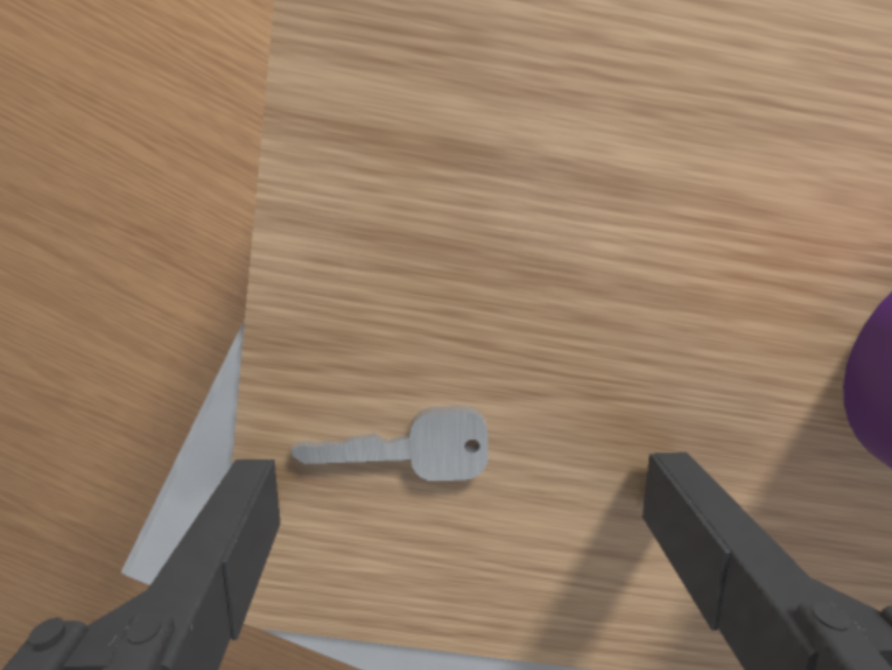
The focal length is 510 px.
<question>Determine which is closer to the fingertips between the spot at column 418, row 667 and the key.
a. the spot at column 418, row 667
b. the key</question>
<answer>b</answer>
